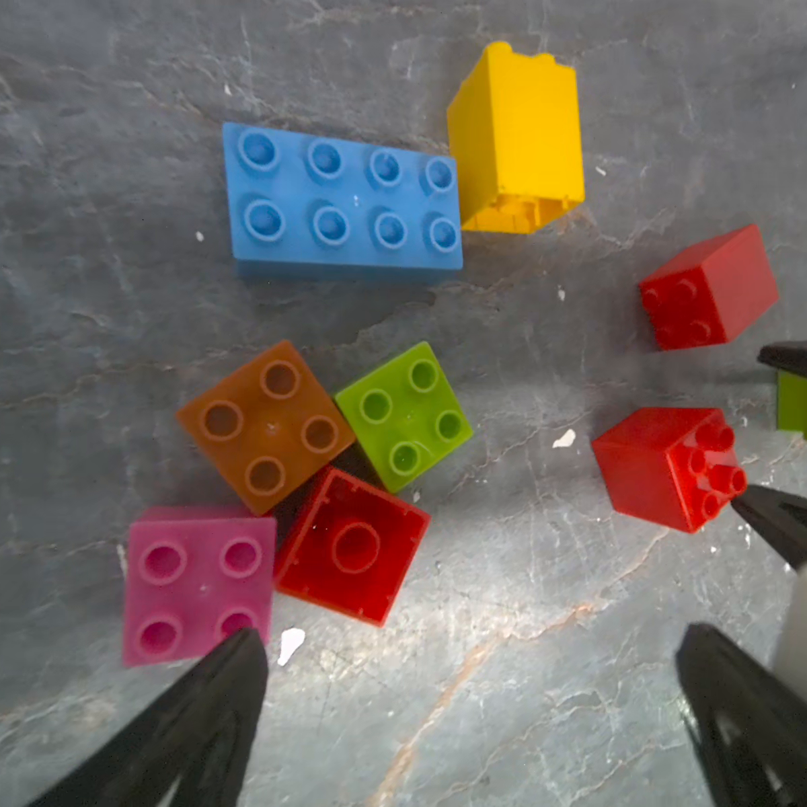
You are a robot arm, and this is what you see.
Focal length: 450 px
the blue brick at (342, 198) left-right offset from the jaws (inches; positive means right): -1.4
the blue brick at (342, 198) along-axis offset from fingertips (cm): 7.2
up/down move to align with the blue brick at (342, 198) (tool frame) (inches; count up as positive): 3.1
